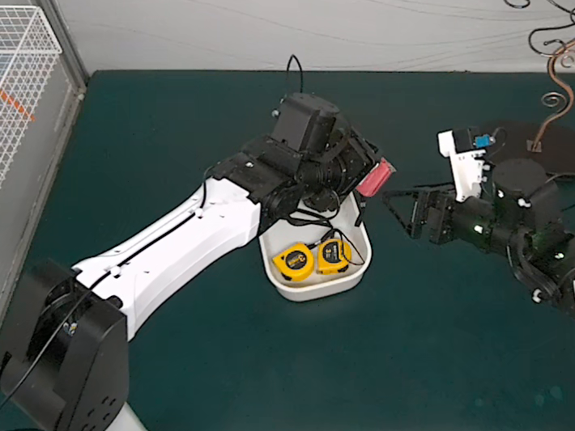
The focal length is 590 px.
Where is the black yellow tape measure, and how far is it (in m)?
(334, 255), 0.943 m
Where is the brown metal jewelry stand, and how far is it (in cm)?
(560, 38), 82.7 cm
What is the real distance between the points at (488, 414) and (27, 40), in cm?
78.3
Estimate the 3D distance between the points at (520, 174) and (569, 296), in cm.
13.7
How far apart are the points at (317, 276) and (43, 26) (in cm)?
53.5
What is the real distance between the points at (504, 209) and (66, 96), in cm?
95.0
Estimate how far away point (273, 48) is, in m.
1.170
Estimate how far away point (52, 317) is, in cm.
45.1
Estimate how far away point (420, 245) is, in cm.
73.6
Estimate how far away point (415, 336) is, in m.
0.892
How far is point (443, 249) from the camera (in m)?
0.736
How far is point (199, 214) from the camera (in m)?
0.549
